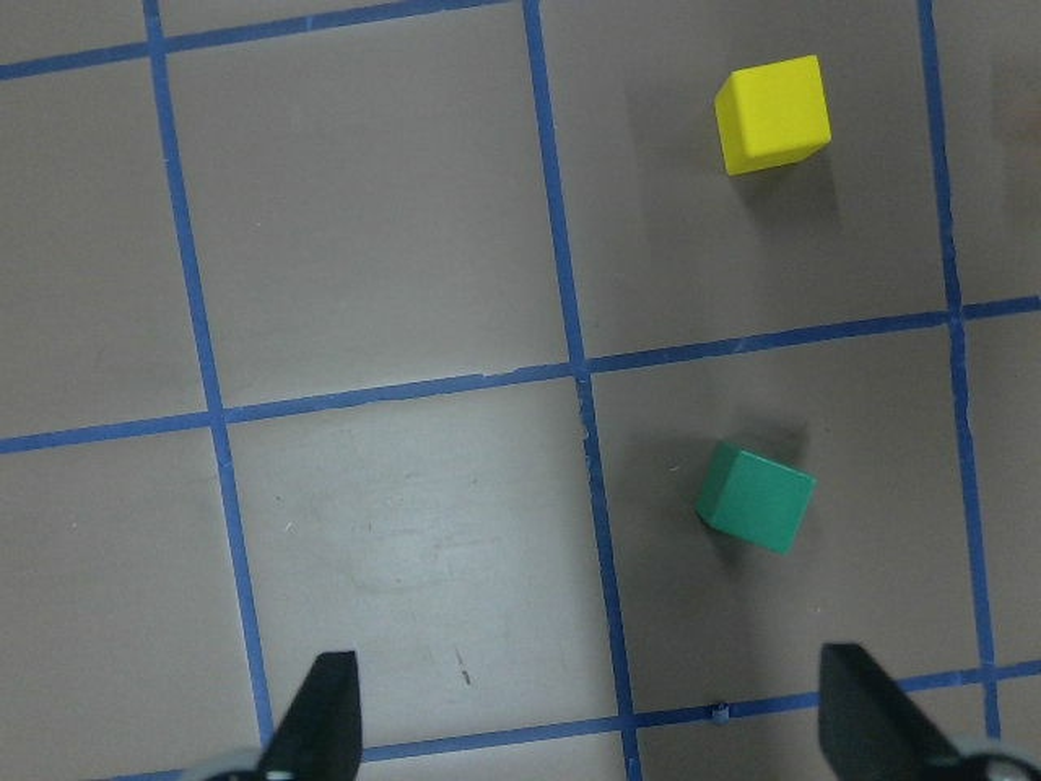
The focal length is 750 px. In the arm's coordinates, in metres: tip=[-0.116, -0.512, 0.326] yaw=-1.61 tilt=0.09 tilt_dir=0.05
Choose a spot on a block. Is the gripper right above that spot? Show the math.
Block: pixel (771, 106)
Going straight down, the gripper lands at: (553, 472)
Offset right in the picture ≈ 0.127 m
Offset up in the picture ≈ 0.213 m
Picture right, in the arm's axes = (cos(yaw), sin(yaw)) = (cos(-1.61), sin(-1.61)) = (-0.039, -0.999)
Picture up, in the arm's axes = (-sin(yaw), cos(yaw)) = (0.999, -0.039)
Move = offset right × picture right + offset up × picture up = 0.127 × (-0.039, -0.999) + 0.213 × (0.999, -0.039) = (0.208, -0.135) m
Target = tip + move = (-0.116, -0.512) + (0.208, -0.135) = (0.092, -0.647) m
Length of the move = √(0.208² + (-0.135)²) = 0.248 m
Lined up (within 0.02 m)? 0.248 ≥ 0.02, so no
